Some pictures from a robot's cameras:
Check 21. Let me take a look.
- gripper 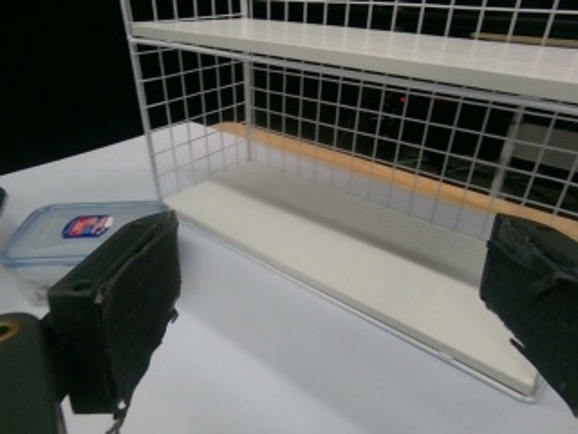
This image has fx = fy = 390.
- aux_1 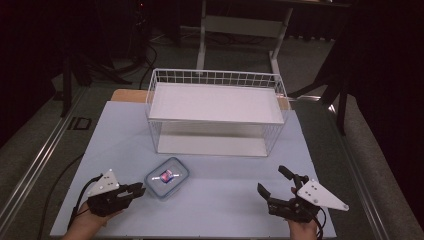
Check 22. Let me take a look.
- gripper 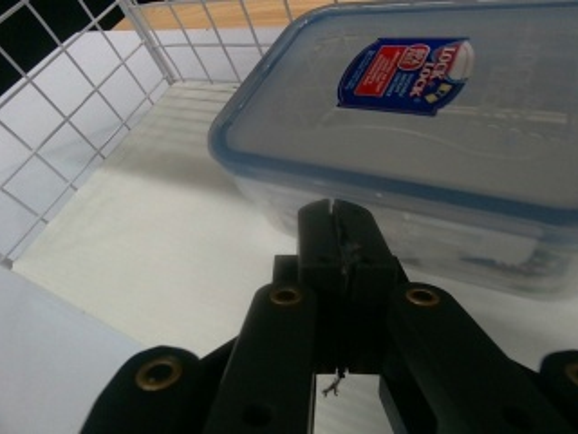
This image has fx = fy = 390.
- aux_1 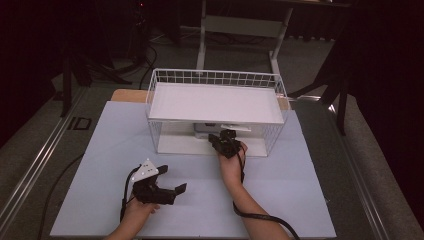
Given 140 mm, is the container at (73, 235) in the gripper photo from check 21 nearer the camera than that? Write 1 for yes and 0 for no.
0
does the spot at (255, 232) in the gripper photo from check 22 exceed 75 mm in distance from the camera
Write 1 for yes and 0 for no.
1
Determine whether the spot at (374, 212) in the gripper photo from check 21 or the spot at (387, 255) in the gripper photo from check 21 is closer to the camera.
The spot at (387, 255) in the gripper photo from check 21
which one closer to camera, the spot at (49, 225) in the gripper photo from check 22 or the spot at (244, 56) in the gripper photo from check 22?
The spot at (49, 225) in the gripper photo from check 22
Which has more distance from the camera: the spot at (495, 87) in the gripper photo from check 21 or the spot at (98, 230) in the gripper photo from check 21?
The spot at (98, 230) in the gripper photo from check 21
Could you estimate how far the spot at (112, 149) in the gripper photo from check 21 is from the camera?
630 mm
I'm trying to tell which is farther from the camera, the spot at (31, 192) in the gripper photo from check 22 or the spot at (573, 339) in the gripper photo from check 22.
The spot at (31, 192) in the gripper photo from check 22
